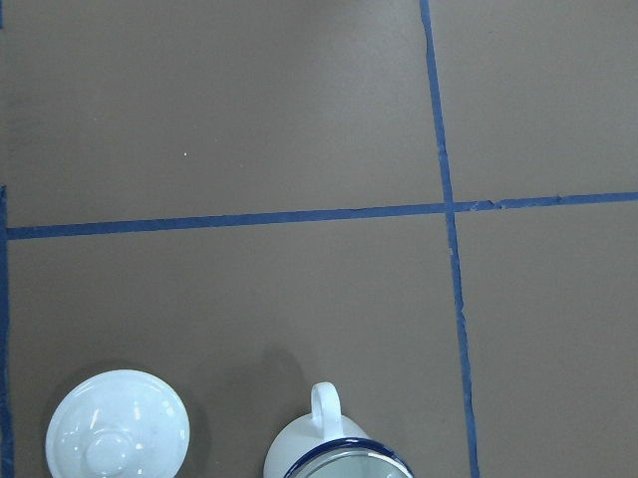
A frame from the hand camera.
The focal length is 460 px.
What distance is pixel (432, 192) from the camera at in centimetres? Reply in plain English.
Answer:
That's 46.1 cm.
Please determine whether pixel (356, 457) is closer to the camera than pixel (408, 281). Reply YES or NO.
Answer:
YES
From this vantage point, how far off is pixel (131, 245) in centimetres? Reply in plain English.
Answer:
About 39.7 cm from the camera.
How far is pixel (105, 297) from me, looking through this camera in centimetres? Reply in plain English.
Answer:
Roughly 39.0 cm.
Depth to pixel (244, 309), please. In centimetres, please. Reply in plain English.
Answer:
41.2 cm.
